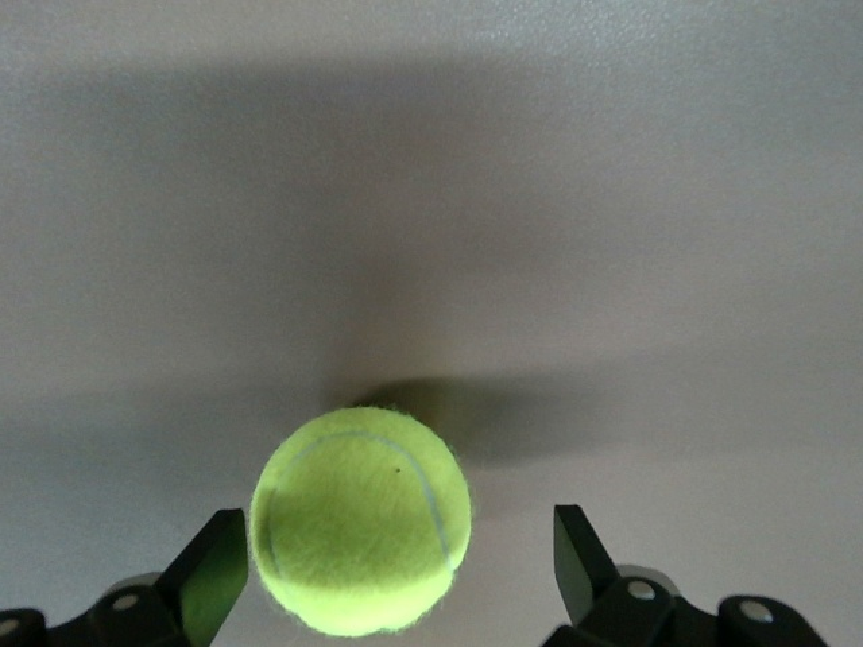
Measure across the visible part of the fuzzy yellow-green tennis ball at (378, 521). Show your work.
Real size ~ 6.4 cm
Endpoints: (251, 521), (471, 521)
Apparent size = 471 - 251 = 220 px
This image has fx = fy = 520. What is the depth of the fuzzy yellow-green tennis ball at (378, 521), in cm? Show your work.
Depth = focal length * real size / apparent size = 520 * 6.4 / 220 = 15.1 cm
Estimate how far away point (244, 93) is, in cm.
14.4
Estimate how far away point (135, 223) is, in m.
0.161
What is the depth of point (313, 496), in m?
0.142
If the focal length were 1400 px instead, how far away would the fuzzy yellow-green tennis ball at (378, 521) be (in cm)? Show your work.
Depth = focal length * real size / apparent size = 1400 * 6.4 / 220 = 40.7 cm
